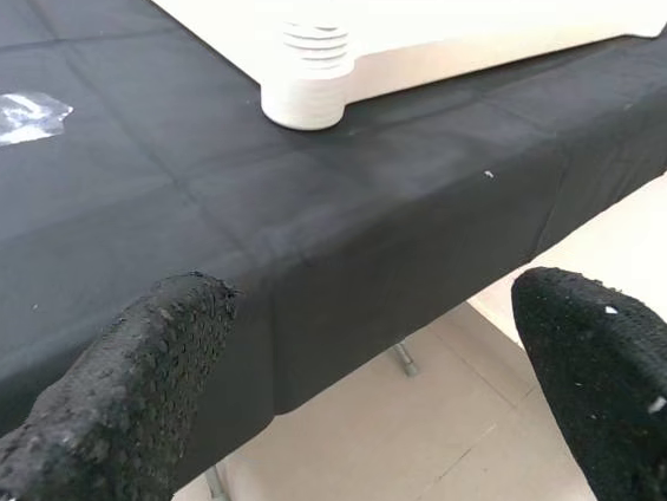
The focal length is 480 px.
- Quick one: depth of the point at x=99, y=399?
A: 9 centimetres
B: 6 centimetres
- B: 6 centimetres
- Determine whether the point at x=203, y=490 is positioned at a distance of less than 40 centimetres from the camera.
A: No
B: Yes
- A: No
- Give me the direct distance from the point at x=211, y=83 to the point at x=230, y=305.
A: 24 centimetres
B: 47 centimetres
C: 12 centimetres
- A: 24 centimetres
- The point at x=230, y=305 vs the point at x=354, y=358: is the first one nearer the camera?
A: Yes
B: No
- A: Yes
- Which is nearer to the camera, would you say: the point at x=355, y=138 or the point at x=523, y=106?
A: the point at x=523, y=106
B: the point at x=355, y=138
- B: the point at x=355, y=138
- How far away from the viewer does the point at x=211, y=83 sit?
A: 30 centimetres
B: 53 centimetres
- A: 30 centimetres
